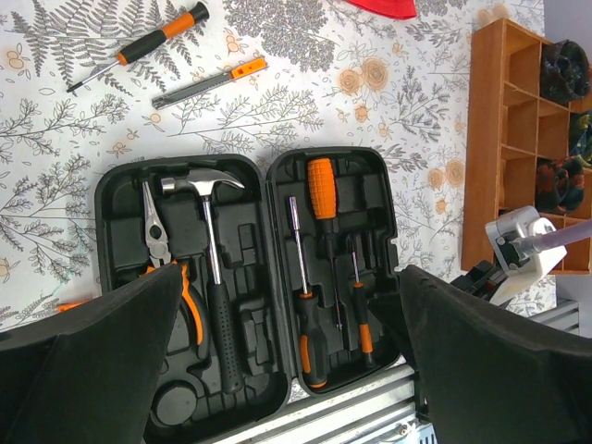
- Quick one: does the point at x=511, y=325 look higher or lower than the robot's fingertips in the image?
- lower
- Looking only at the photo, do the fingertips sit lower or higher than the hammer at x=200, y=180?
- lower
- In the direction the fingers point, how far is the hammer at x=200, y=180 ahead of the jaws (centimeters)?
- 15.5 cm
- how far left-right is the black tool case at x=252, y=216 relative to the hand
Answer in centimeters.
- 3.9 cm to the left
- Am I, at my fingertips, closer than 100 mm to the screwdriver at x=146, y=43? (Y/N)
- N
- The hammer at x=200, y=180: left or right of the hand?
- left
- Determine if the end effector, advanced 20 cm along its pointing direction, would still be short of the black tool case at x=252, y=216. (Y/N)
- N
